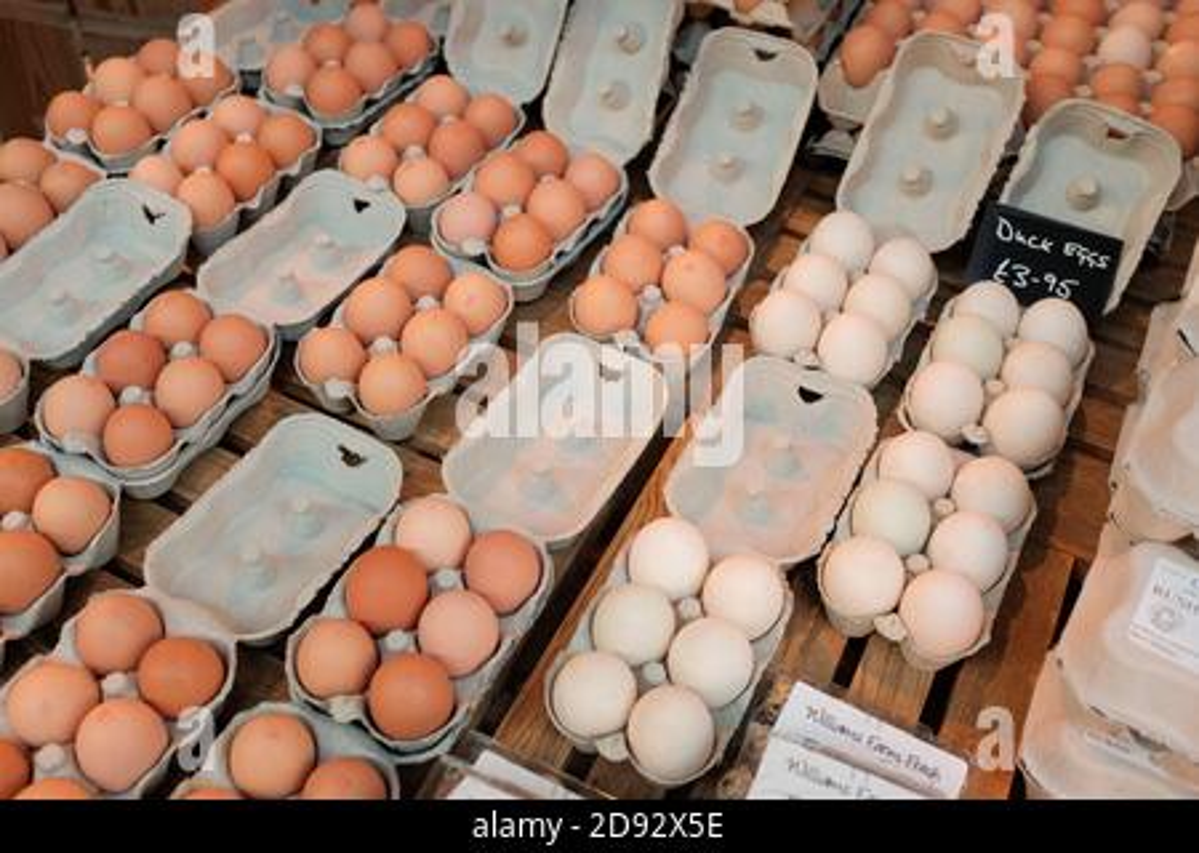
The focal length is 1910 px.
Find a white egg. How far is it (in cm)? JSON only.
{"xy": [672, 734], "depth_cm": 99.7}
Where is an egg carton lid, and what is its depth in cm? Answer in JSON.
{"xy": [736, 126], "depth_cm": 137.9}
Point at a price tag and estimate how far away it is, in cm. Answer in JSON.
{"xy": [1045, 259], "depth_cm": 123.5}
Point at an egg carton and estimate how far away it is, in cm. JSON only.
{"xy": [408, 641], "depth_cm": 104.7}
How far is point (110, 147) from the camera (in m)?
1.34
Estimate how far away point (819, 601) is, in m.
1.11
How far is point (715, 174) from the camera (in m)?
1.35
